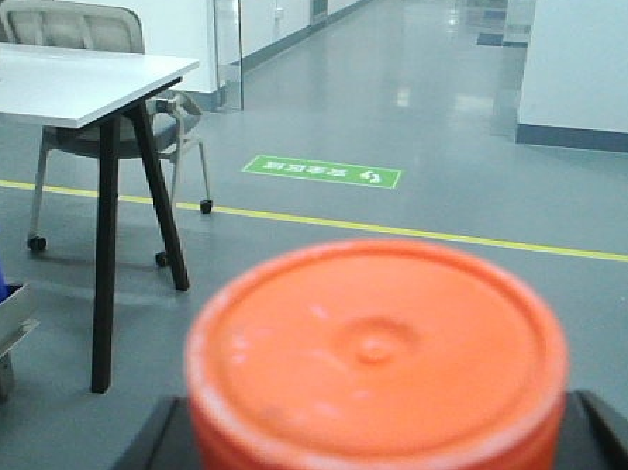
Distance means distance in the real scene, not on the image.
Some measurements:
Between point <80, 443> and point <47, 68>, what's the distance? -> 0.95 m
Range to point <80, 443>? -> 1.59 m
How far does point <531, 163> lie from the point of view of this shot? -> 3.30 m
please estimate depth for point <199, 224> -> 2.63 m
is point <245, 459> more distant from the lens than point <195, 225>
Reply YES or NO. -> NO
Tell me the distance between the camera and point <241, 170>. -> 3.13 m
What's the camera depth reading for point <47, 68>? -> 1.87 m
